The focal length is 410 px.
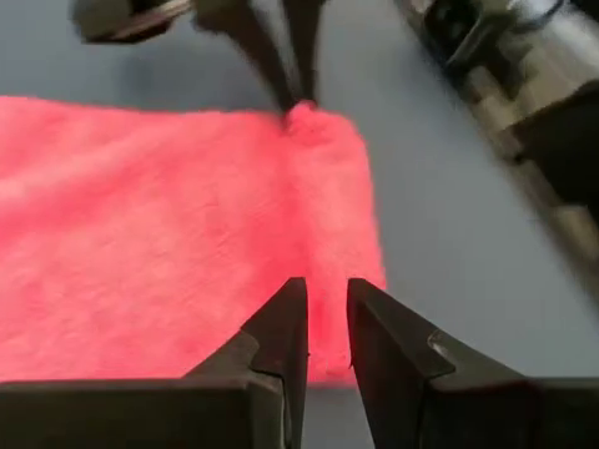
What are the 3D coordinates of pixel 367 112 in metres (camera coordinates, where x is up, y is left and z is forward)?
(0.073, -0.044, 0.266)

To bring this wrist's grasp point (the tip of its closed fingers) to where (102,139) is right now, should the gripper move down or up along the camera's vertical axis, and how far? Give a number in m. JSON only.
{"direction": "up", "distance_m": 0.065}

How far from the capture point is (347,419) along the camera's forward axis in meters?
0.169

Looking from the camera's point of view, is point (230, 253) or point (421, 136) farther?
point (421, 136)

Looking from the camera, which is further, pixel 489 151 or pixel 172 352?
pixel 489 151

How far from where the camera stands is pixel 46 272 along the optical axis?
0.169 m

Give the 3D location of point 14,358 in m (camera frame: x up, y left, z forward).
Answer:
(-0.052, 0.110, 0.151)

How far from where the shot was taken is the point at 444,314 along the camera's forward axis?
0.202m

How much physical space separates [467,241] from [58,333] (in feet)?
0.676

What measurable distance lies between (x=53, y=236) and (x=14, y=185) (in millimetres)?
33

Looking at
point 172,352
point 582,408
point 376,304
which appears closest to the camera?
point 582,408

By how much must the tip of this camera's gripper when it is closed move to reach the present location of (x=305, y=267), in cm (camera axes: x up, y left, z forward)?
(0.0, 0.5, 8.2)

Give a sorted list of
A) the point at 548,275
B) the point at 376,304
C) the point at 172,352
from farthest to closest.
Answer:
1. the point at 548,275
2. the point at 172,352
3. the point at 376,304

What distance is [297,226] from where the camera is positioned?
0.662 ft

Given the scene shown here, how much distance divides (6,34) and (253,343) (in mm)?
279

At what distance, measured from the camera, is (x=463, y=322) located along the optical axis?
7.95 inches

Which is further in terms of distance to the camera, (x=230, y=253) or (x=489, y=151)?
(x=489, y=151)

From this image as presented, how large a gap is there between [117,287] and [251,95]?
0.144m

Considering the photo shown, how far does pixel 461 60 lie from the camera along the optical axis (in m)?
0.276

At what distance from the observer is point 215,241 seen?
7.59 inches

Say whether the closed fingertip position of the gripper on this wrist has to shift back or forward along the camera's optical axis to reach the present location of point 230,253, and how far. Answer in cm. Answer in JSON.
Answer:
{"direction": "forward", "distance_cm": 8.1}

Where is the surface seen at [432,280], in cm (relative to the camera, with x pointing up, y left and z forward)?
(-2.9, -6.9, 21.1)

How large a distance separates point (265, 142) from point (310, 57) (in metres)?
0.053

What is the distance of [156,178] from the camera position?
0.664 ft

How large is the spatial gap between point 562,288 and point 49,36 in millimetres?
338

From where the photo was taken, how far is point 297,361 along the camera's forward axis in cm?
7.2

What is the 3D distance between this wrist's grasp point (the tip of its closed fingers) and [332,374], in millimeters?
67
